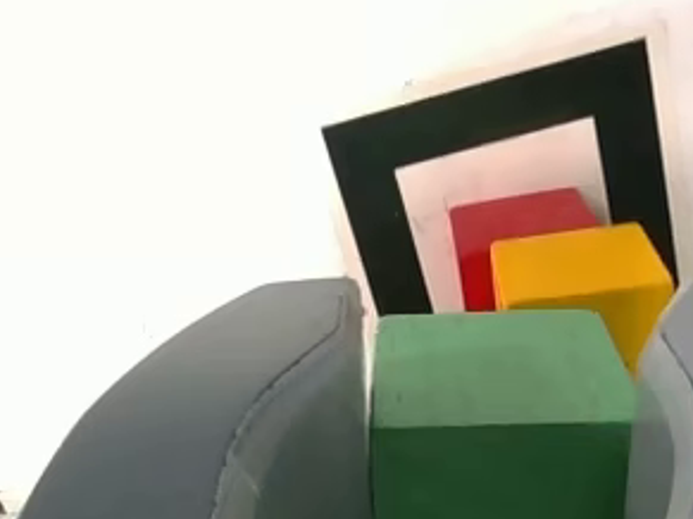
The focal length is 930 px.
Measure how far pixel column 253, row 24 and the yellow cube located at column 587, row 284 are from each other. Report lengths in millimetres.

It comes to 124 mm.

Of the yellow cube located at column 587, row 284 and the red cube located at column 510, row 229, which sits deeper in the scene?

The red cube is farther.

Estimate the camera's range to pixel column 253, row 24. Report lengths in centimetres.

It's about 27.9 cm away.

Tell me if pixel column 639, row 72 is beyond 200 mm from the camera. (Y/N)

Y.

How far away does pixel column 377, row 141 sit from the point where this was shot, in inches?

Estimated at 11.4 in.

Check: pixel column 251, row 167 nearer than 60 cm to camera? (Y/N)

Y.

